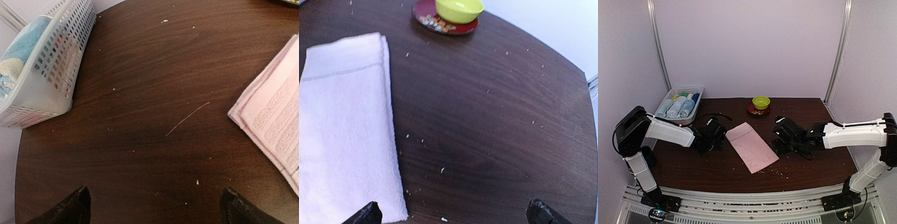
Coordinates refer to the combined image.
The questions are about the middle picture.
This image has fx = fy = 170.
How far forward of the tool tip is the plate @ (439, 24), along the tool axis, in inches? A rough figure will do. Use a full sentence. Along where the gripper points, the separation between its tips and the plate @ (439, 24) is 13 in.
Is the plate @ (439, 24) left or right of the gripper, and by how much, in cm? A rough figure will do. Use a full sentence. The sideways correction needed to align the end effector with the plate @ (439, 24) is 3 cm to the left.
